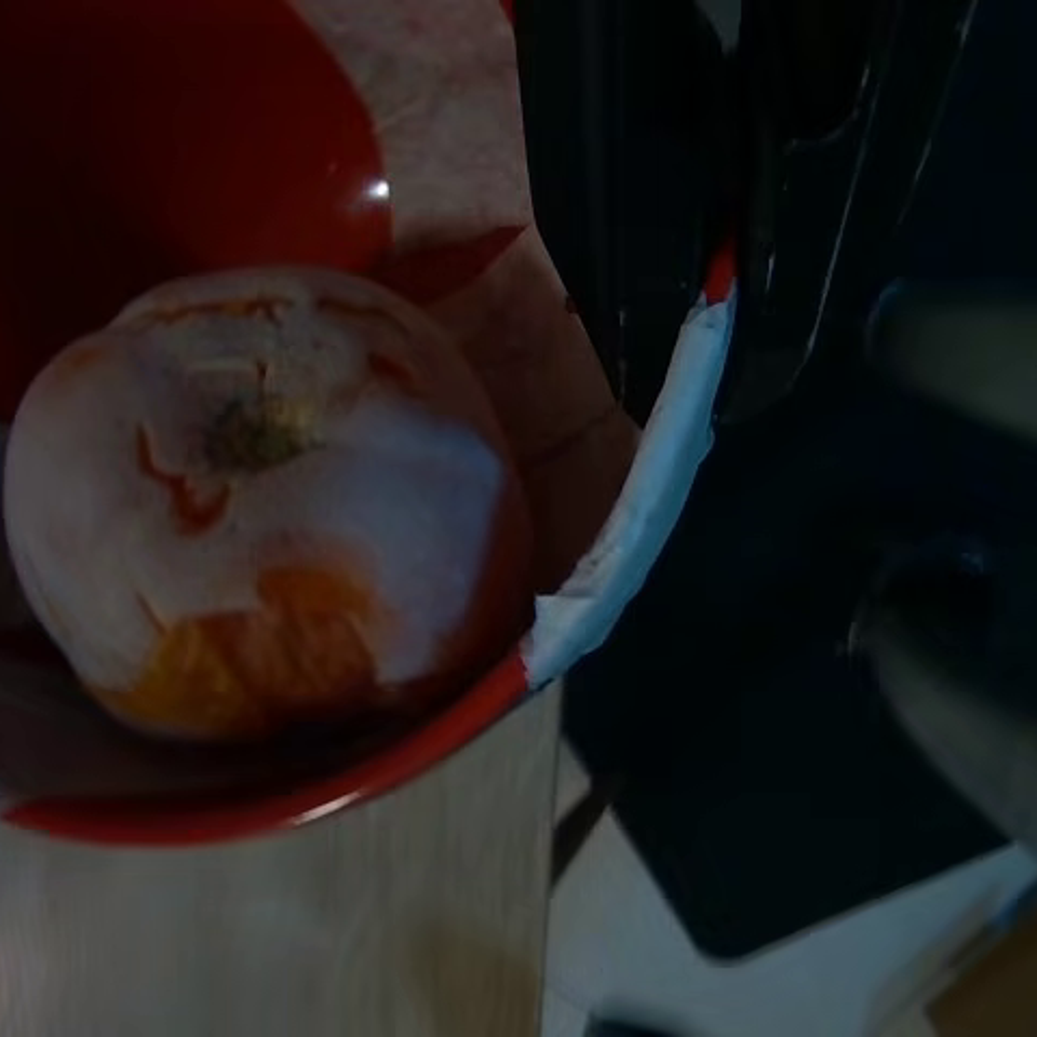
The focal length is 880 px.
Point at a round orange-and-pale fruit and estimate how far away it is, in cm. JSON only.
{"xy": [268, 528], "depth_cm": 8.5}
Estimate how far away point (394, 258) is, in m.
0.142
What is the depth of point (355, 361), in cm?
9.5
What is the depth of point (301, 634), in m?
0.084
